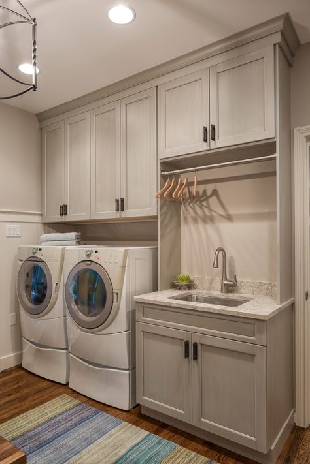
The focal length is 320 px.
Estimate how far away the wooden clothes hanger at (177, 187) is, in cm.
259.0
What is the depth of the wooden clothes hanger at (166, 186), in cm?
256.2
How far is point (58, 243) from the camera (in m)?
3.13
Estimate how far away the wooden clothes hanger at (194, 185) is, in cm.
260.4
